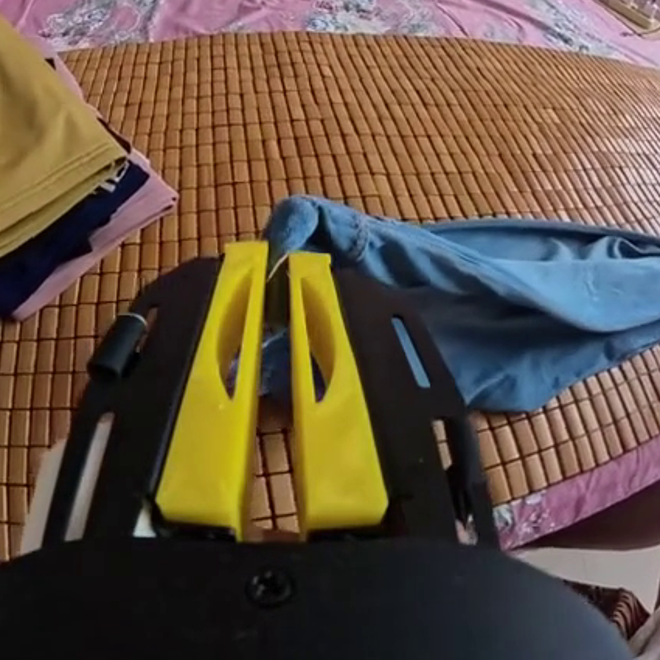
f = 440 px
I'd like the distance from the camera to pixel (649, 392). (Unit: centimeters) 58.5 cm
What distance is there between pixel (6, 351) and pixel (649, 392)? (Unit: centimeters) 92.0 cm
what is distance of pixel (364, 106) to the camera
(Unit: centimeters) 75.5 cm
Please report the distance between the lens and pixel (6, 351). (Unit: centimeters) 47.7 cm
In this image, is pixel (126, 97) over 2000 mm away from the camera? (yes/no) No
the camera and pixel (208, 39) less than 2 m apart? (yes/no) Yes
